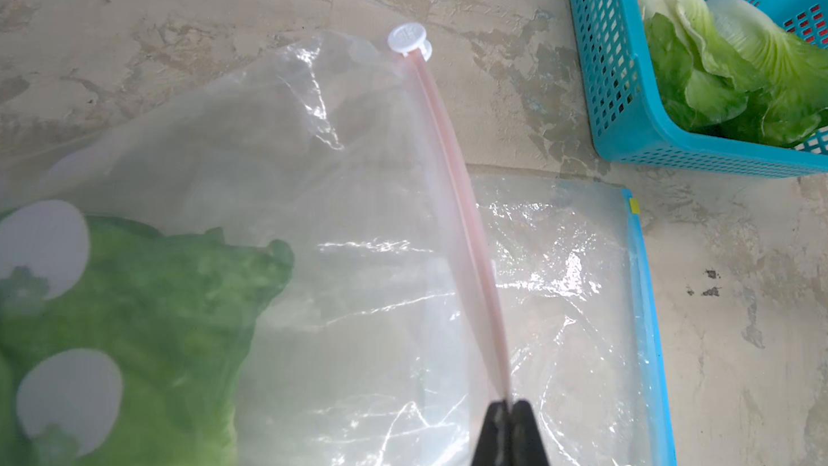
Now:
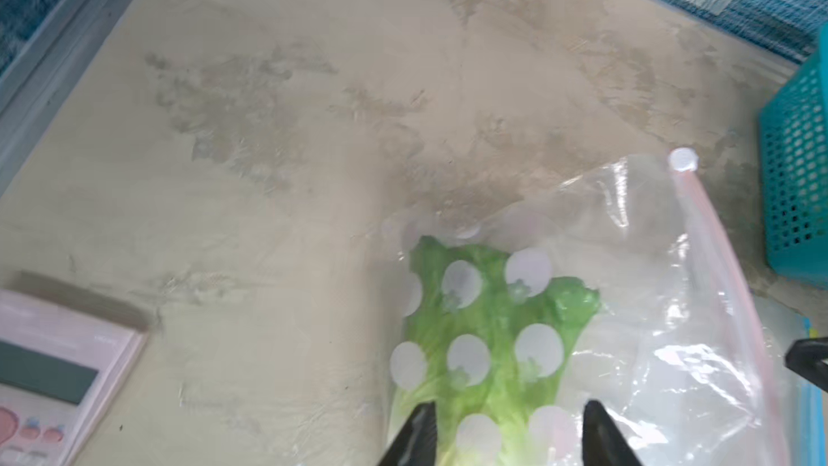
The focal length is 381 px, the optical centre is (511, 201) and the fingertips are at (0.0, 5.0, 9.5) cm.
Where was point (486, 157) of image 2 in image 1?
[162, 84]
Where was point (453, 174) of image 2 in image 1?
[97, 118]
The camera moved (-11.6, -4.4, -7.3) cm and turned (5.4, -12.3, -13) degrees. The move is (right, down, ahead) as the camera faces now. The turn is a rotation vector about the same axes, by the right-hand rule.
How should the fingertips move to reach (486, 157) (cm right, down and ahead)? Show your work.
Match in image 1: (162, 84)
Lens distortion: small
Corrected for the turn = (162, 84) rotated by (-5.4, 12.3, 13) degrees = (320, 81)
Disparity in x = 320 - 486 = -166 px
Pixels from centre = 320 - 511 = -191 px
Depth = (focal length × move right - pixels from centre × move ahead) / disparity = (381 × (-11.6) - (-191) × (-7.3)) / (-166) = (-4419.6 - 1394.3) / (-166) = -5813.9 / (-166) = 35.0 cm
Right of the camera = (x - centre x) × depth / focal length = (486 - 511) × 35.0 / 381 = -2.3 cm
Down from the camera = (y - centre y) × depth / focal length = (157 - 201) × 35.0 / 381 = -4.0 cm
From the fingertips = (right, down, depth) - fingertips = (-2.3, -4.0, 35.0) - (0.0, 5.0, 9.5) = (-2.3, -9.0, 25.5) cm
Between the fingers? no
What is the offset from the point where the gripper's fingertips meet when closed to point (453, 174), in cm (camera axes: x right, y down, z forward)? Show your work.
Match in image 1: (97, 118)
Lens distortion: small
Corrected for the turn = (97, 118) rotated by (-5.4, 12.3, 13) degrees = (268, 100)
Disparity in x = 268 - 453 = -185 px
Pixels from centre = 268 - 511 = -243 px
Depth = (focal length × move right - pixels from centre × move ahead) / disparity = (381 × (-11.6) - (-243) × (-7.3)) / (-185) = (-4419.6 - 1773.9) / (-185) = -6193.5 / (-185) = 33.5 cm
Right of the camera = (x - centre x) × depth / focal length = (453 - 511) × 33.5 / 381 = -5.1 cm
Down from the camera = (y - centre y) × depth / focal length = (174 - 201) × 33.5 / 381 = -2.4 cm
From the fingertips = (right, down, depth) - fingertips = (-5.1, -2.4, 33.5) - (0.0, 5.0, 9.5) = (-5.1, -7.4, 24.0) cm
Between the fingers? no
